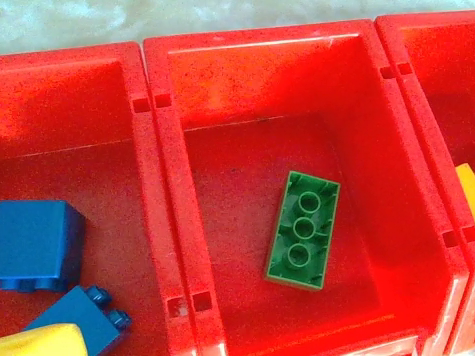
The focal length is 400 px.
Q: Once the picture is given a quarter turn to the left, is the long green brick seen at 300,249 positioned higher or lower than the blue lego seen at 38,235?
A: Higher.
Q: If a person has spotted the long green brick seen at 300,249, is looking rightward in the picture the right advice for finding the blue lego seen at 38,235?
A: No.
